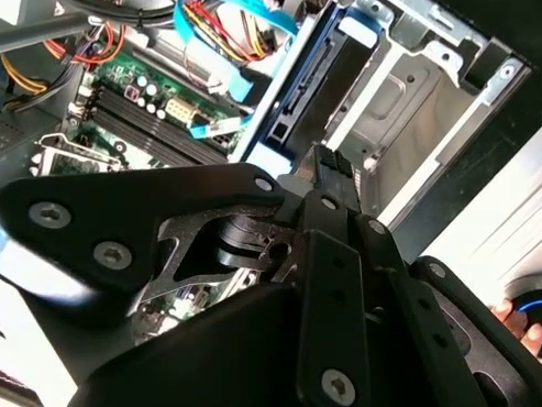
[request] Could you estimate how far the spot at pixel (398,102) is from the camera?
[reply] 34.7 centimetres
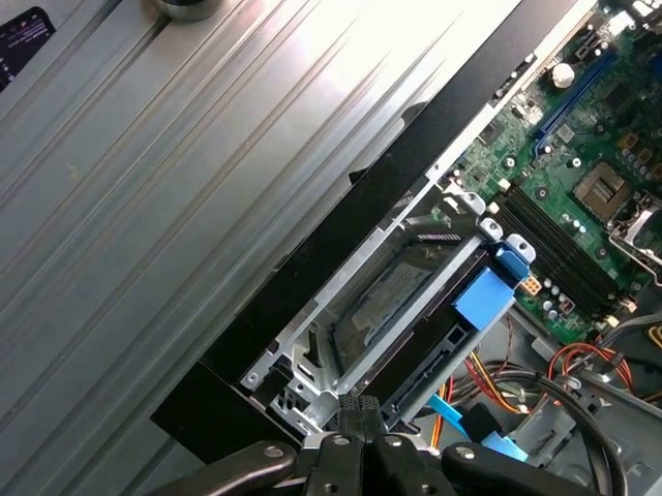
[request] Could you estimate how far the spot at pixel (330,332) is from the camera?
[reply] 35.2 centimetres
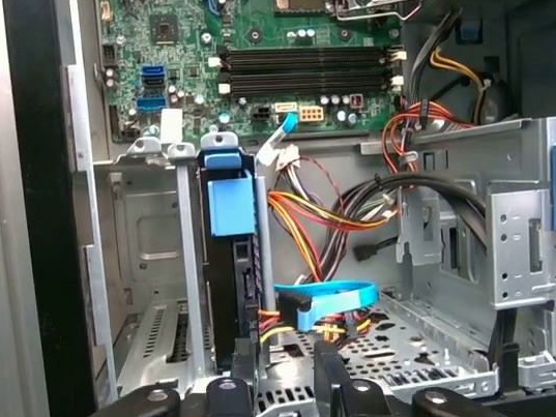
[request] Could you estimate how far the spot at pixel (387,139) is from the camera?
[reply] 35.4 centimetres
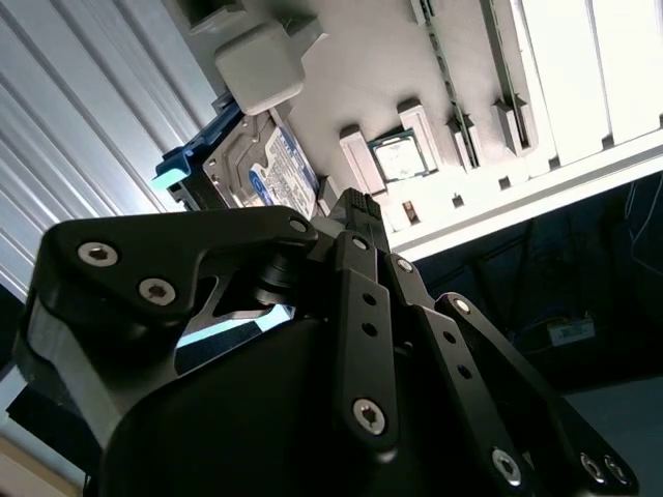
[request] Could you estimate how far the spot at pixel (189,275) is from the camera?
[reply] 7.9 centimetres
